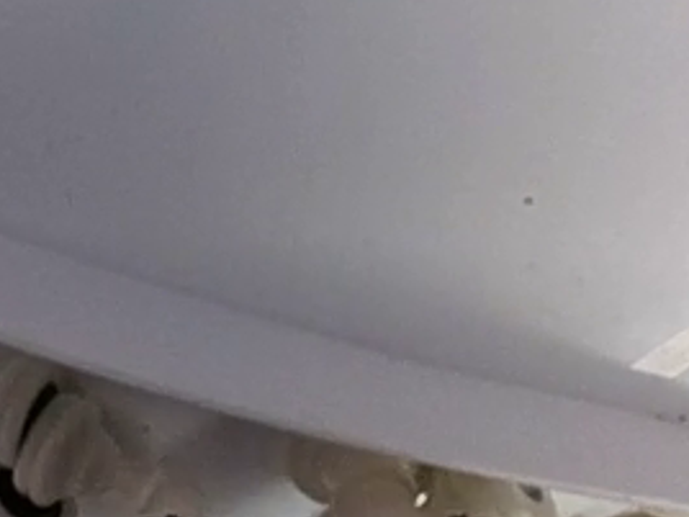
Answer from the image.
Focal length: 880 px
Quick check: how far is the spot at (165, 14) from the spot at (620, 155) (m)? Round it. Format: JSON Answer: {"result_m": 0.06}
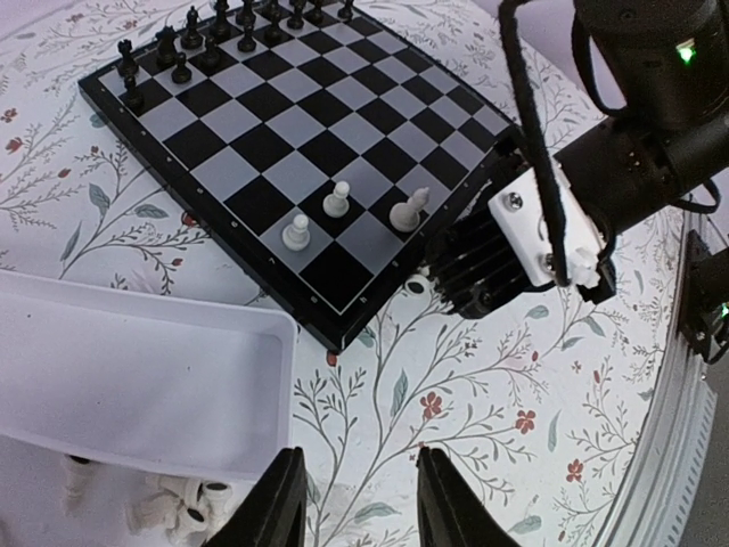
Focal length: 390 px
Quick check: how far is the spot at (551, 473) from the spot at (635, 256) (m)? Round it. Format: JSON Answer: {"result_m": 0.26}
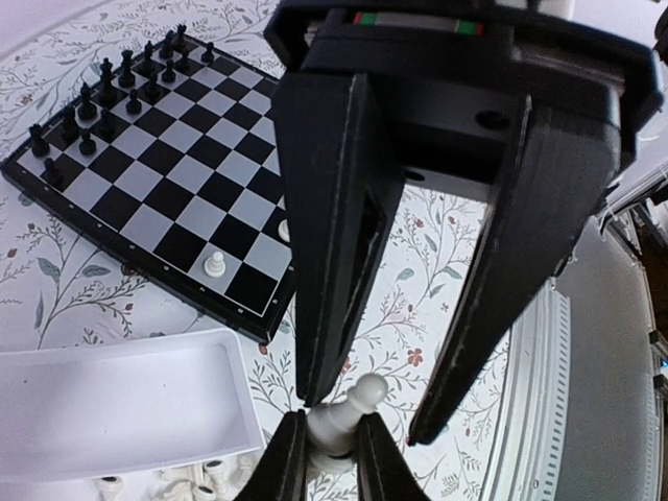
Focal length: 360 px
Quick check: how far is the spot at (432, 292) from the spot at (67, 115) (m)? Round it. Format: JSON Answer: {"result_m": 0.39}
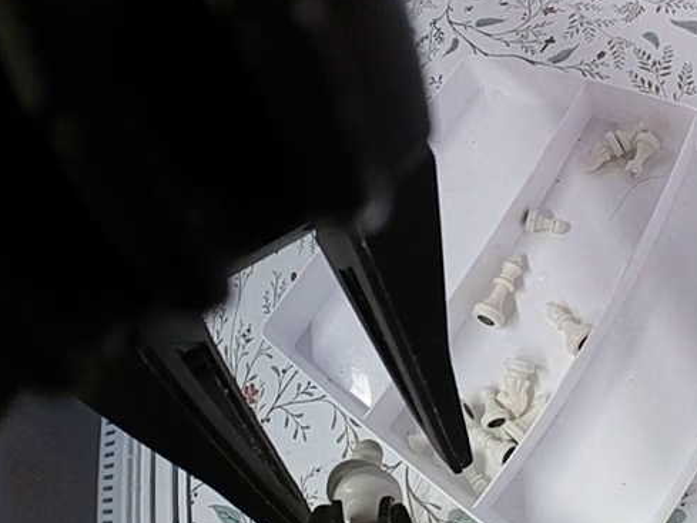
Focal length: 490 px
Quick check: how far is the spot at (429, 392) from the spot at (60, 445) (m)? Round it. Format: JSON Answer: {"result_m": 0.51}
